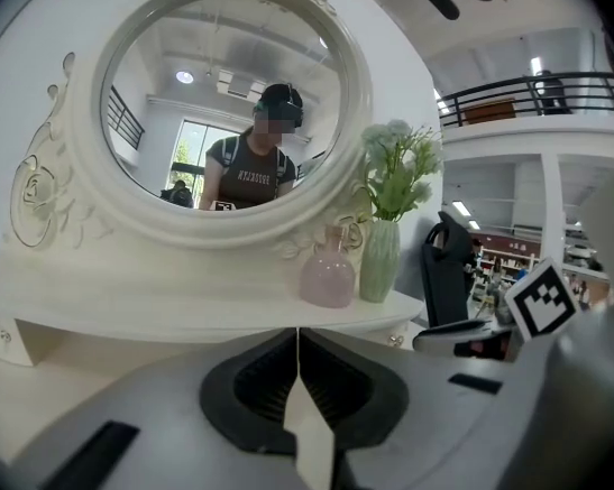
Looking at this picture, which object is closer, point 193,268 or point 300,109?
point 193,268

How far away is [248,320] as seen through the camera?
14.2cm

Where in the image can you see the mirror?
(228, 101)

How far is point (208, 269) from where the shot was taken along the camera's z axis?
0.665ft

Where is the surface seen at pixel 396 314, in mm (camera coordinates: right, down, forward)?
(126, 97, 214)

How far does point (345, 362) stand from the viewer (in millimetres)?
65

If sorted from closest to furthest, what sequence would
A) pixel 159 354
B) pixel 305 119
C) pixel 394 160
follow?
pixel 159 354 < pixel 394 160 < pixel 305 119

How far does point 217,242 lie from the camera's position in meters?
0.194

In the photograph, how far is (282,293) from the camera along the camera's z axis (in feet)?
0.736

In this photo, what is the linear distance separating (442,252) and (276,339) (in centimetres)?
57.6

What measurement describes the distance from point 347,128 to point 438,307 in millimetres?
497

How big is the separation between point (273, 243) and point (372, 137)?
20.8cm

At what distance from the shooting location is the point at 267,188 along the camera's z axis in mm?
231

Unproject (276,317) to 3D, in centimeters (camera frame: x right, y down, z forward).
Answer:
(-2.9, 7.2, 15.7)

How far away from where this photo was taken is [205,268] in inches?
7.93

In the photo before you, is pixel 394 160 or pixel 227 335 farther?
pixel 394 160

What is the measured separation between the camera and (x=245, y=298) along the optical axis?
186 mm

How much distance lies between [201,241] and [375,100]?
491mm
